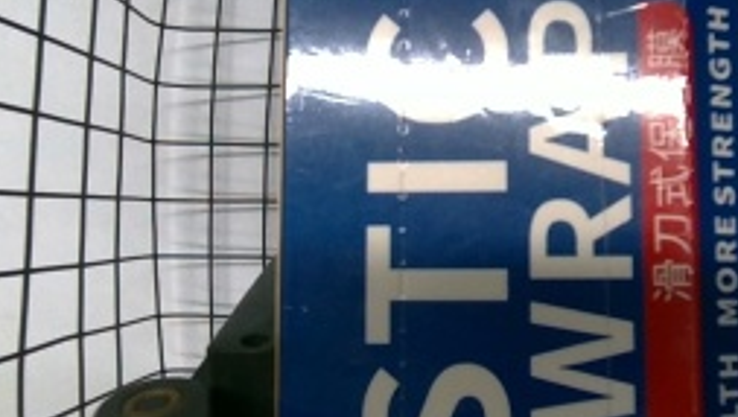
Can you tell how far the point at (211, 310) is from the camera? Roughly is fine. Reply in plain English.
The camera sees the point at (211, 310) at a depth of 16 centimetres.
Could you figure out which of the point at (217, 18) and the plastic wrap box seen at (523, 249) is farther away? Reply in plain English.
As for the point at (217, 18) and the plastic wrap box seen at (523, 249), the farther away is the point at (217, 18).
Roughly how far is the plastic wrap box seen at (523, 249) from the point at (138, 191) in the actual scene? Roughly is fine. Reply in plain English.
The 3D distance between the plastic wrap box seen at (523, 249) and the point at (138, 191) comes to 13 centimetres.
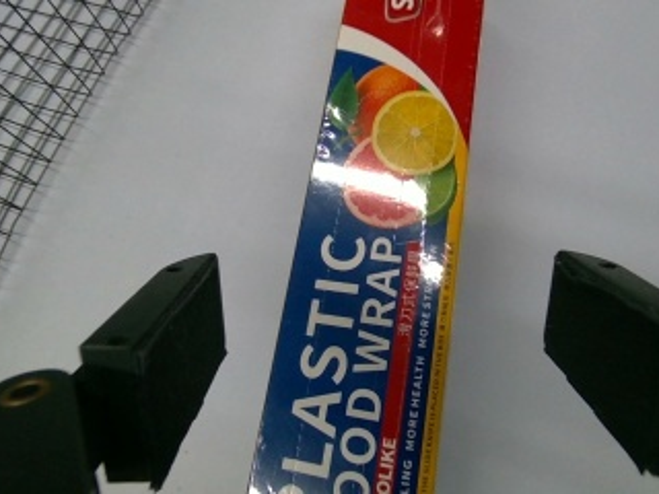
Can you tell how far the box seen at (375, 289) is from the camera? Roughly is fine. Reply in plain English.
The camera sees the box seen at (375, 289) at a depth of 14 centimetres.
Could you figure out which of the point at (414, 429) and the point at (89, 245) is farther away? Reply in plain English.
As for the point at (414, 429) and the point at (89, 245), the farther away is the point at (89, 245).
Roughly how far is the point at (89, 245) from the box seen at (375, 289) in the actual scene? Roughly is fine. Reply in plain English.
The 3D distance between the point at (89, 245) and the box seen at (375, 289) comes to 15 centimetres.
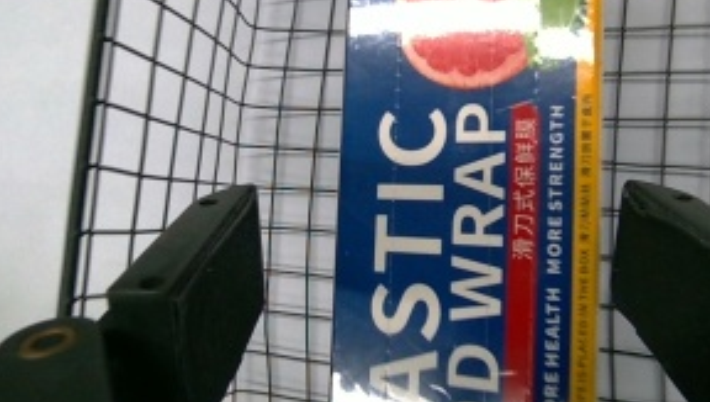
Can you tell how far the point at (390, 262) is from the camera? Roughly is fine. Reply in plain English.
The camera sees the point at (390, 262) at a depth of 11 centimetres.
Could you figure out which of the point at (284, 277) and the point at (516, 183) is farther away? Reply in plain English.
As for the point at (284, 277) and the point at (516, 183), the farther away is the point at (284, 277).
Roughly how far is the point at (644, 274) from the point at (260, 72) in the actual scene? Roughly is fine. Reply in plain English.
The 3D distance between the point at (644, 274) and the point at (260, 72) comes to 14 centimetres.
